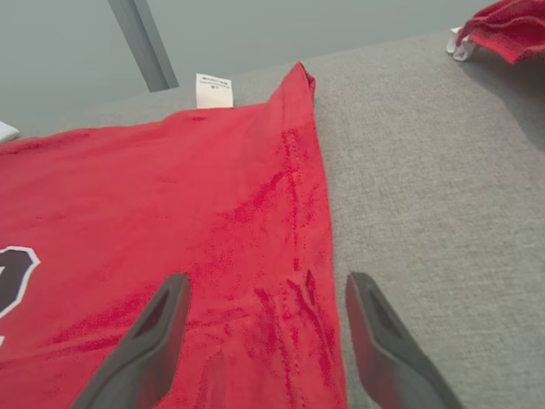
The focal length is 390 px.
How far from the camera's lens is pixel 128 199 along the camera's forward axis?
8.30 inches

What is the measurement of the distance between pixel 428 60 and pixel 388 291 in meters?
0.210

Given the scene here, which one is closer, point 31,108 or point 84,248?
point 84,248

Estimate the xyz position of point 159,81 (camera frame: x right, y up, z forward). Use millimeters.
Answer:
(-191, 206, 675)

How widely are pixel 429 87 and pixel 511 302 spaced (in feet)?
0.533

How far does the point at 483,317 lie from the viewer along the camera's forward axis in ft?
0.425

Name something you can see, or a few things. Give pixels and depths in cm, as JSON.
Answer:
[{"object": "cloth", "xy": [111, 194], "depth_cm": 21.8}]

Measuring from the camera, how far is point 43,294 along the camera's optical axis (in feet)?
0.544

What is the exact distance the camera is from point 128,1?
598 mm

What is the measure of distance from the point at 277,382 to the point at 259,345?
0.047 ft

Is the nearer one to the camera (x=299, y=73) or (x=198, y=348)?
(x=198, y=348)

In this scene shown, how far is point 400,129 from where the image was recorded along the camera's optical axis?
0.725 ft

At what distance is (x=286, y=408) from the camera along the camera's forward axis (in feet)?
0.350

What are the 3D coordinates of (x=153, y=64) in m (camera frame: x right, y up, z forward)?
(-0.195, 0.228, 0.656)

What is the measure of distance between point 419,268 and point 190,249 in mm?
95

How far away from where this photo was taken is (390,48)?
0.334 meters

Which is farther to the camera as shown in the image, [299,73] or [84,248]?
[299,73]

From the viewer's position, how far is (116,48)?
2.097 ft
